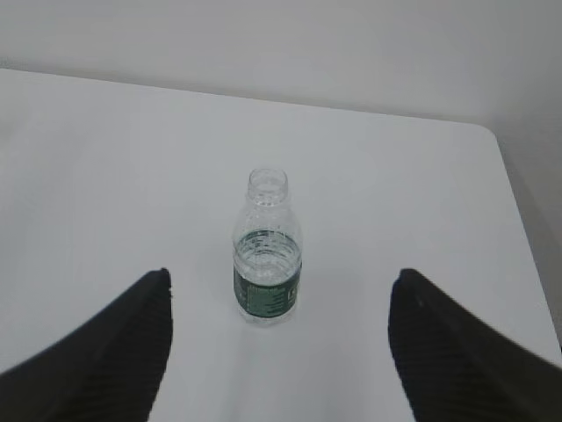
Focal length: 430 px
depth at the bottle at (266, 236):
33.9 cm
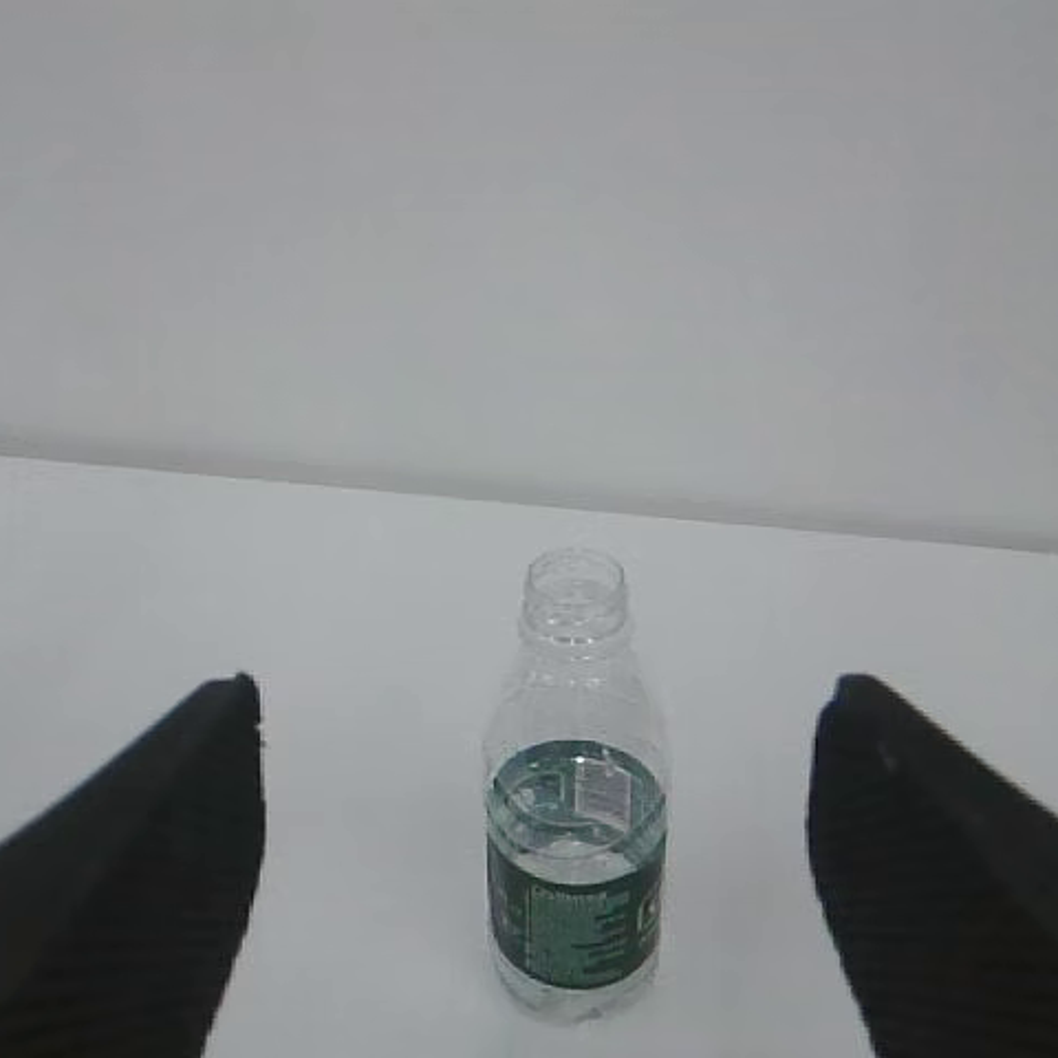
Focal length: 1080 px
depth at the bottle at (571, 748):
31.6 cm
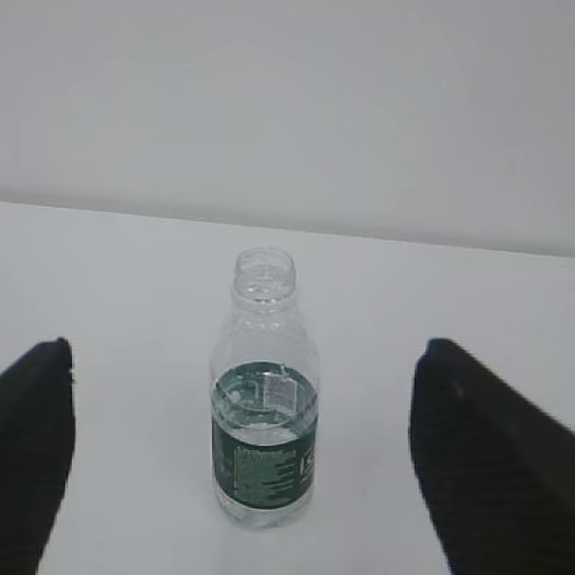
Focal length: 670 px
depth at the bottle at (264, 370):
33.1 cm
